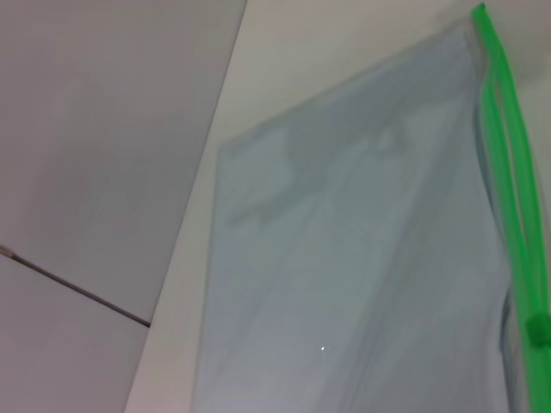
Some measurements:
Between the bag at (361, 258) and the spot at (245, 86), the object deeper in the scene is the spot at (245, 86).
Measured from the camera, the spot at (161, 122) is 531 millimetres away.
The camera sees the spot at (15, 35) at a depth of 429 millimetres.
